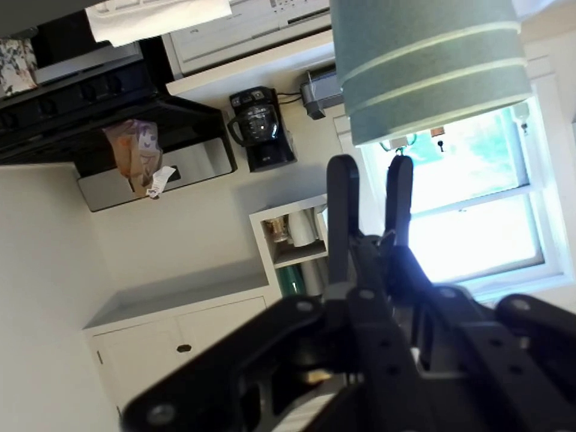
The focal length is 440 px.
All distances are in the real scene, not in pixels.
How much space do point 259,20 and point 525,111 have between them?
3.964 feet

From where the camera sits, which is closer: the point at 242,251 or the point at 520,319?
the point at 520,319

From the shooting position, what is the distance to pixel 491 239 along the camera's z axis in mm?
2118

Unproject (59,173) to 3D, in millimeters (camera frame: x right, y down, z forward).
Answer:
(-1152, -214, 2268)

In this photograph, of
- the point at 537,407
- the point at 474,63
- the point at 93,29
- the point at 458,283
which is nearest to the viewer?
the point at 537,407

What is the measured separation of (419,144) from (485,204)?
0.431m

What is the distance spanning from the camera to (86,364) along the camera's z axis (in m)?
2.097

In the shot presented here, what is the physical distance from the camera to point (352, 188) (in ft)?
0.614

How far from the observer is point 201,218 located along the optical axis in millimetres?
2341

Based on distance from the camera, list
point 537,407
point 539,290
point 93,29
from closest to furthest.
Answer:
point 537,407
point 93,29
point 539,290

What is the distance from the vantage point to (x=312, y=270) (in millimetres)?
2123

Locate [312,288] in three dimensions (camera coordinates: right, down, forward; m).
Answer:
(0.122, 0.355, 2.134)

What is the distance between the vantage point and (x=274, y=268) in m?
1.985

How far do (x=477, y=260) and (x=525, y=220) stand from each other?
0.949 feet

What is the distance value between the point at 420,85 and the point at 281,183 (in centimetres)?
206.1

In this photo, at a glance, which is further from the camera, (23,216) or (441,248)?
(441,248)

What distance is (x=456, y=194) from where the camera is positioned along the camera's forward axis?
211.2 centimetres

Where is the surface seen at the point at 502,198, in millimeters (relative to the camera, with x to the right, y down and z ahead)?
(1021, -81, 2057)

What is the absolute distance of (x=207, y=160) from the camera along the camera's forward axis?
2240 mm

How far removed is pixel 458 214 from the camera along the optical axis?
6.983ft

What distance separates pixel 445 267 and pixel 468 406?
2245 mm

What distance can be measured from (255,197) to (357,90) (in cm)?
207.8

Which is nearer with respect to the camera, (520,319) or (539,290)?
(520,319)
